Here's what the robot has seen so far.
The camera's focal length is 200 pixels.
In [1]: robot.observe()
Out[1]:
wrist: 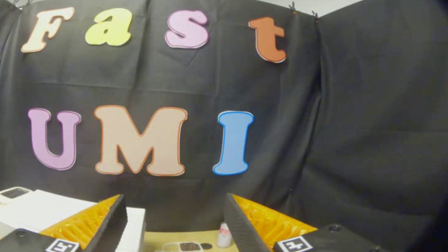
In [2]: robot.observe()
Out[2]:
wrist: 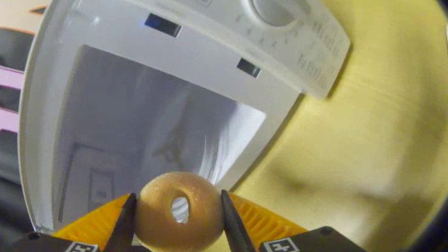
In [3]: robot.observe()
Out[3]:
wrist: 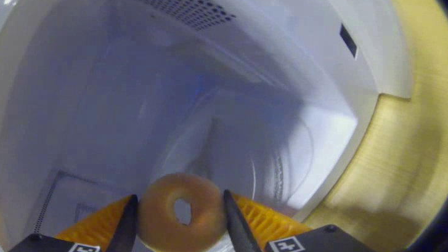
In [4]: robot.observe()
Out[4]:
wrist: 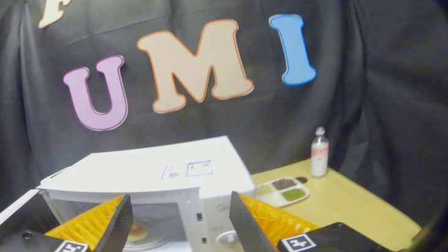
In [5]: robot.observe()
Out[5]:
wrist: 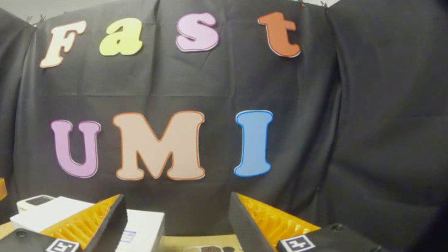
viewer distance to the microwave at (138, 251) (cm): 33.9
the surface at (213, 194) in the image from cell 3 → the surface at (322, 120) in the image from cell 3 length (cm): 10.1
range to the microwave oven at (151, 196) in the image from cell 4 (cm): 28.1
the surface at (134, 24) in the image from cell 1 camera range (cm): 71.6
